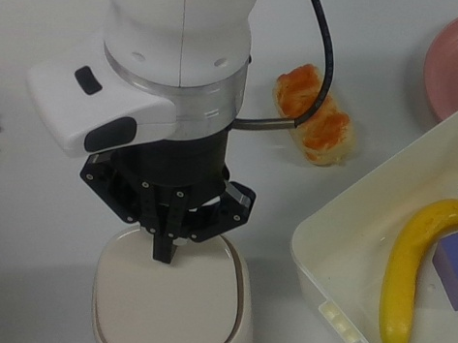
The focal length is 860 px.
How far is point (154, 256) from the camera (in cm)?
68.8
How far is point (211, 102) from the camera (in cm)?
51.2
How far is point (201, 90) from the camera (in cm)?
49.9
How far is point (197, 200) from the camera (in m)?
0.621
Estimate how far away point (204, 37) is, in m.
0.468
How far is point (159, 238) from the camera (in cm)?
66.8
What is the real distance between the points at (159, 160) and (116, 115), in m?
0.064
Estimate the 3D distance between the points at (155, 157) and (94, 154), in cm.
5.3
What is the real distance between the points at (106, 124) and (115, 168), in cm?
12.2
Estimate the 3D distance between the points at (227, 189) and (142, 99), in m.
0.137
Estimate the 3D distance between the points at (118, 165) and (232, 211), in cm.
8.7
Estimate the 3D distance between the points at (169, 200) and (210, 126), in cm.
11.6
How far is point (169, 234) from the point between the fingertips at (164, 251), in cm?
4.6
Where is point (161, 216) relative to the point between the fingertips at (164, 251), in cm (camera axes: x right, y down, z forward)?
0.5, -2.9, -3.7
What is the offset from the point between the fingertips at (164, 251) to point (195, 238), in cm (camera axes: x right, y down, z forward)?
3.3, -1.2, -4.7
